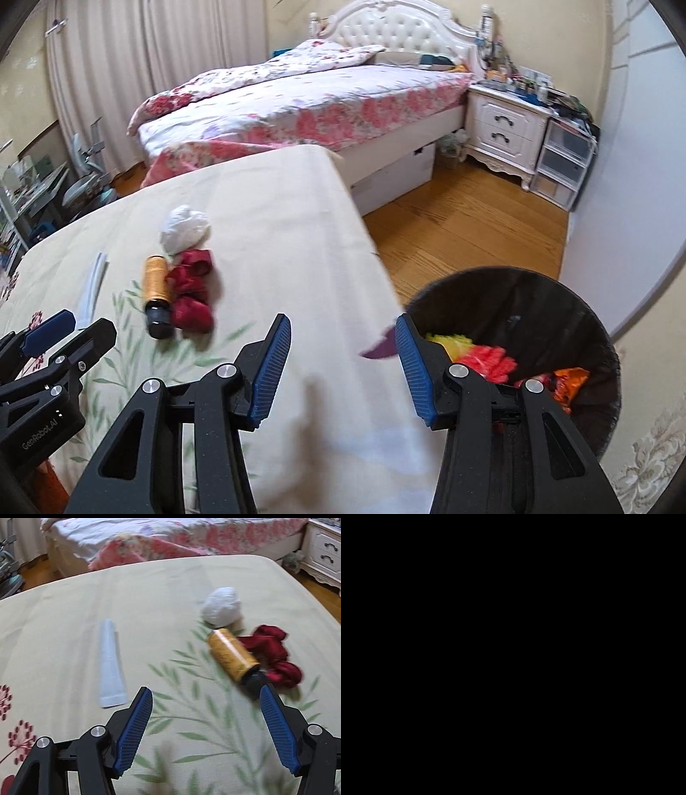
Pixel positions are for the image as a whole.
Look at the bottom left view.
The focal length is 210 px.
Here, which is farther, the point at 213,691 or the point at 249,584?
the point at 249,584

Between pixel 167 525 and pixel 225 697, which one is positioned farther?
pixel 167 525

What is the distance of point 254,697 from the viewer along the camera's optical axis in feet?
0.516

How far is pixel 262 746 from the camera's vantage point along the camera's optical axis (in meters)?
0.131

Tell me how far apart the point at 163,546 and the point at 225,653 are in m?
0.453

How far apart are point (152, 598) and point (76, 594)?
0.129 m

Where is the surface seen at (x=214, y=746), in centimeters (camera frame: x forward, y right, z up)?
(13.7, 3.0, -6.6)

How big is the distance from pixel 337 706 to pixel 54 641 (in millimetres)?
310

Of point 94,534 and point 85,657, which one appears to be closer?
point 85,657

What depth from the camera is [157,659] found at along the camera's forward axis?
0.635ft

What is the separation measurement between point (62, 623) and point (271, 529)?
113.4 centimetres

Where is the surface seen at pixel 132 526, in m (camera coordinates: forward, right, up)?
(0.528, -0.134, 0.387)

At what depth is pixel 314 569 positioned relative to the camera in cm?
131.3

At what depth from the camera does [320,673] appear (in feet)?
0.530

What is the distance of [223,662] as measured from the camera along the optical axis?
0.568 ft

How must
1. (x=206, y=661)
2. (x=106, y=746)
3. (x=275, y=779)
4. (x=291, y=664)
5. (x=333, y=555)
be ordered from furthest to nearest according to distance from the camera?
(x=333, y=555) > (x=206, y=661) > (x=291, y=664) > (x=275, y=779) > (x=106, y=746)

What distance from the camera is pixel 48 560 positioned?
6.810 feet

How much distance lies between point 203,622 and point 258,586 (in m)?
0.116

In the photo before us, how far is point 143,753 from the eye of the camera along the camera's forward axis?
0.450 feet

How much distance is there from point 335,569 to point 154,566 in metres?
1.704

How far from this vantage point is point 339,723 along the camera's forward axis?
126mm

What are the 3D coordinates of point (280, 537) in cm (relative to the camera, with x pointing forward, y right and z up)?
(98.6, 66.9, 74.7)

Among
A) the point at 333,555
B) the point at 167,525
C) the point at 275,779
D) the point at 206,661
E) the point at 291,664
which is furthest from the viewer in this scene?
the point at 333,555
